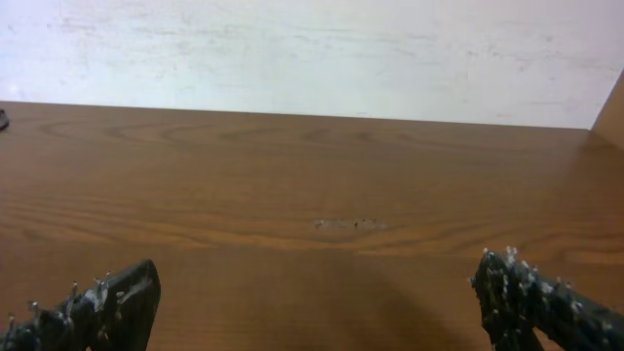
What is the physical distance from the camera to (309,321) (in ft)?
0.858

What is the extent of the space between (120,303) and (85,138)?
535mm

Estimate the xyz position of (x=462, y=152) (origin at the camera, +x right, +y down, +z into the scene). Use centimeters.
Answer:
(25.4, -3.6, 52.0)

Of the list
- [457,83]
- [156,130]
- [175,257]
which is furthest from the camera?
[457,83]

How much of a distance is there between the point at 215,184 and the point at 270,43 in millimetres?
281

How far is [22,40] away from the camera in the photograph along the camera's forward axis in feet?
1.809

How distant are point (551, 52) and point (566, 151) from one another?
0.176 meters

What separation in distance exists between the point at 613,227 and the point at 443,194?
0.648ft

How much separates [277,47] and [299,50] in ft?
0.129

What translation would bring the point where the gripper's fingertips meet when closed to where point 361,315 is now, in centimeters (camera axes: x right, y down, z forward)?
(4.5, 8.5, 17.3)

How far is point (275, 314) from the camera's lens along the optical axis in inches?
10.44

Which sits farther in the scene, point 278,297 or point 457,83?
point 457,83

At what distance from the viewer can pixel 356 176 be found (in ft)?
1.459

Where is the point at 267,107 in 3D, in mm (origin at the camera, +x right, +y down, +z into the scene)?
(-80, -128, 611)

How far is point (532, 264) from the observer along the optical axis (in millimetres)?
323

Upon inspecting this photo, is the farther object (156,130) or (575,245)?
(156,130)

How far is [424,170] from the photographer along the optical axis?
46.8cm

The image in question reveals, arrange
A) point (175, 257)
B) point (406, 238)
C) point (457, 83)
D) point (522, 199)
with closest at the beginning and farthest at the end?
point (175, 257) → point (406, 238) → point (522, 199) → point (457, 83)

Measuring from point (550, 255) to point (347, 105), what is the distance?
0.394 metres

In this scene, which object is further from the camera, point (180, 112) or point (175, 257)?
point (180, 112)

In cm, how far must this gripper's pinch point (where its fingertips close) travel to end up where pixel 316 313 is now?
19.2

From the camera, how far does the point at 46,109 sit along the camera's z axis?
1.924 feet

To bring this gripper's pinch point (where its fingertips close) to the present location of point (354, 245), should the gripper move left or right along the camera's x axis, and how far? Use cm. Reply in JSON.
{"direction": "right", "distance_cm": 4.8}

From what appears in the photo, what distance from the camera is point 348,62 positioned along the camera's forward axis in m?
0.563

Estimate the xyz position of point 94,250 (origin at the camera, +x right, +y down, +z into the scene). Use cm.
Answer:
(-21.5, 7.6, 31.4)

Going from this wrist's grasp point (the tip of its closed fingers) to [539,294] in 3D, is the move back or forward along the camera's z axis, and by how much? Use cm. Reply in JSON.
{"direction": "back", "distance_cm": 2.5}

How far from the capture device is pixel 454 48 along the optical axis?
21.49 inches
